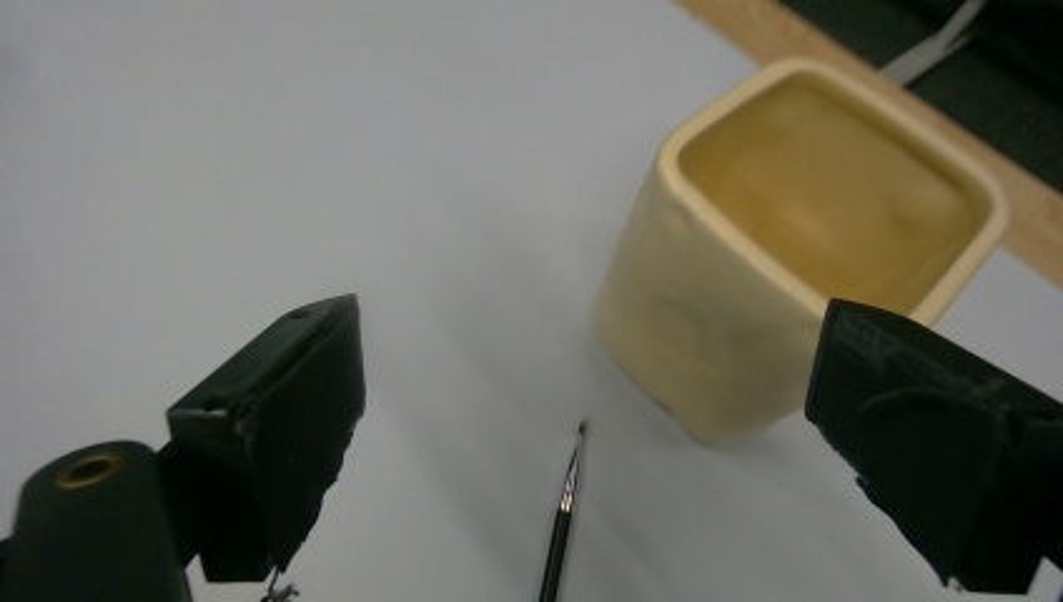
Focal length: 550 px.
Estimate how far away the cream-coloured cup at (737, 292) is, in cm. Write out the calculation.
True span ≈ 12.7 cm
Opposite edges: (643, 387), (908, 121)
Span in pixels = √((908 - 643)² + (387 - 121)²) = 375 px
Depth = focal length × true span / span in pixels = 550 × 12.7 / 375 = 18.6 cm
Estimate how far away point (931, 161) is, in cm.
16.5
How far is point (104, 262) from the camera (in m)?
0.238
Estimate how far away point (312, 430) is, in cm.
7.7
